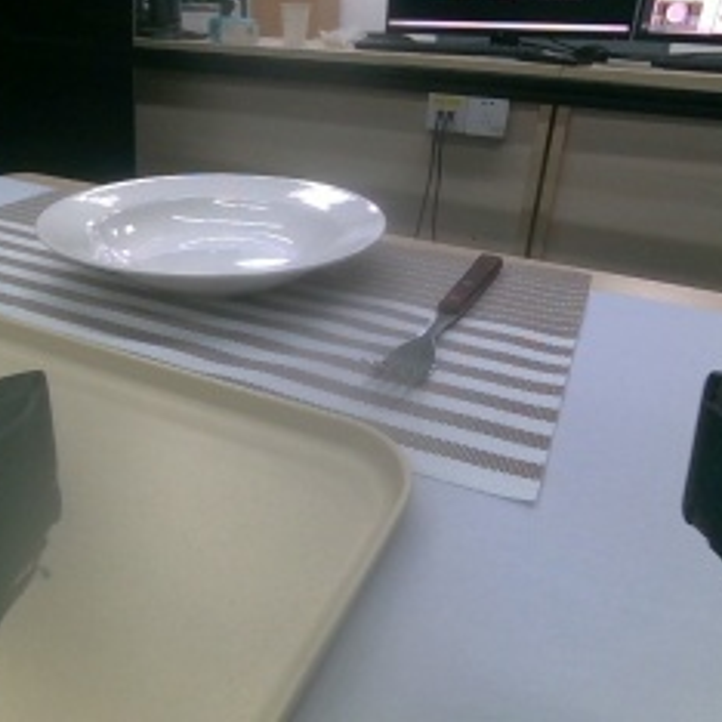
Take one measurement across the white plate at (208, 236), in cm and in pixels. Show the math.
True span ≈ 19.2 cm
Opposite edges: (41, 234), (377, 234)
Apparent span = 377 - 41 = 336 px
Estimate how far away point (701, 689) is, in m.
0.170
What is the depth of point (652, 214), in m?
1.395
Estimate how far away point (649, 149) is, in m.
1.349
